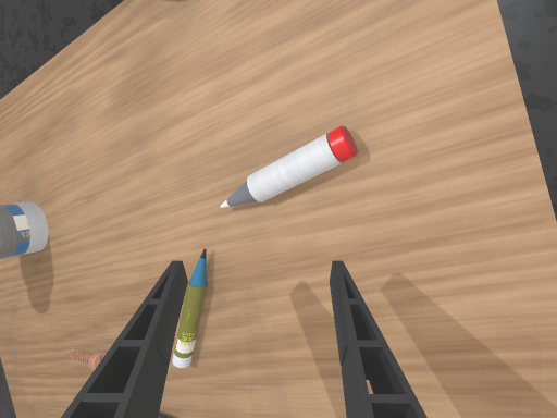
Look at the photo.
From this vantage point, how far off is the spot at pixel 13,291?
A. 350 millimetres
B. 201 millimetres
C. 609 millimetres
D. 116 millimetres

A

Does the camera see the bolt @ 87,357 from a shorter distance than the marker @ 296,168?
A. No
B. Yes

A

Quick one: the spot at pixel 180,133 or the spot at pixel 267,99, which is farther out from the camera?
A. the spot at pixel 267,99
B. the spot at pixel 180,133

B

How far would I have to move to get from the bolt @ 87,357 to the marker @ 296,168 in a straight line?
A. 251 millimetres
B. 135 millimetres

A

What's the depth to the spot at pixel 299,114?
A. 377 millimetres
B. 187 millimetres

B

what depth is the spot at pixel 158,24 at
A. 452 millimetres
B. 111 millimetres
C. 224 millimetres
D. 55 millimetres

C

Work out how far the spot at pixel 208,24 is from the spot at pixel 13,291.
A. 334 millimetres
B. 161 millimetres
C. 1432 millimetres
D. 692 millimetres

A

how far is the spot at pixel 299,114 from the spot at pixel 346,253 in real life
A. 164 millimetres
B. 19 millimetres
C. 39 millimetres
D. 80 millimetres

D

